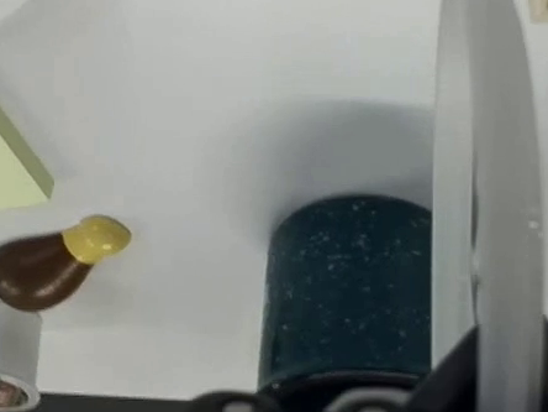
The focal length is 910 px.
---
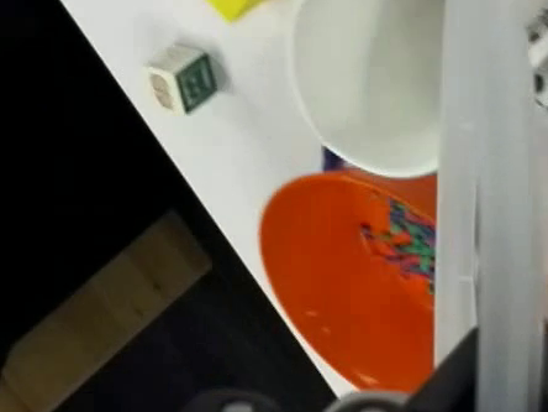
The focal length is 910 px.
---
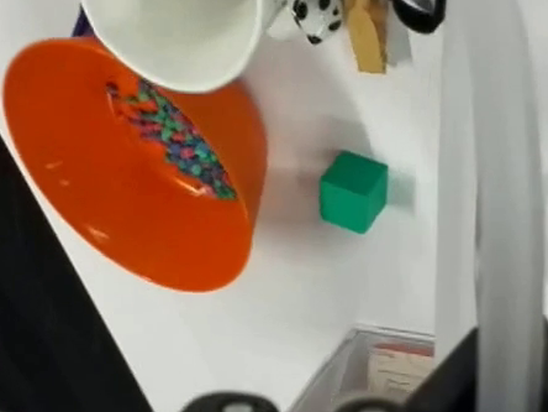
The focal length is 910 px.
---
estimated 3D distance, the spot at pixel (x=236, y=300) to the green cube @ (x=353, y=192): 218 millimetres
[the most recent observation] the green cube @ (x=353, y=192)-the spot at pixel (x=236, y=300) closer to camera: the green cube @ (x=353, y=192)
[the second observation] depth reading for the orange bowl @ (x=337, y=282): 561 millimetres
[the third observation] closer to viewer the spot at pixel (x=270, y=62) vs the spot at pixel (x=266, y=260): the spot at pixel (x=270, y=62)
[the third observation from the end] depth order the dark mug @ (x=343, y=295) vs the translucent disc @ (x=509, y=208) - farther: the dark mug
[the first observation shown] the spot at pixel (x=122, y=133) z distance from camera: 396 millimetres
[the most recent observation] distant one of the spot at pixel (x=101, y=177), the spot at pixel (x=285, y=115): the spot at pixel (x=101, y=177)
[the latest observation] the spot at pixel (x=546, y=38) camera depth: 397 millimetres
